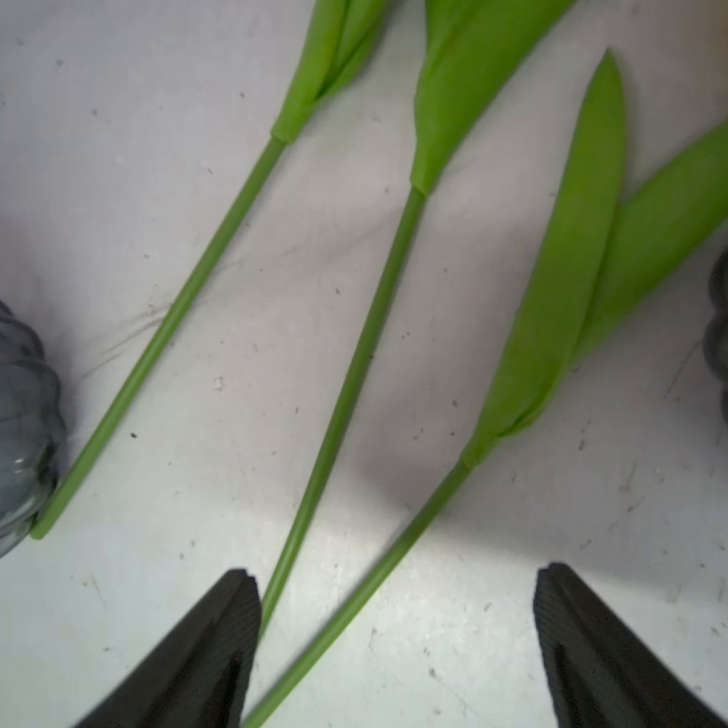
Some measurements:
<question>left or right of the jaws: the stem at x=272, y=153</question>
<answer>Left for the stem at x=272, y=153.</answer>
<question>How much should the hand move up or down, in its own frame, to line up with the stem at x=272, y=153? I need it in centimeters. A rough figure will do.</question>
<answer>Move the gripper 8 cm up.</answer>
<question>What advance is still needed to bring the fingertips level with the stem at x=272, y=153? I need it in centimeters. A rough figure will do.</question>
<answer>8 cm ahead.</answer>
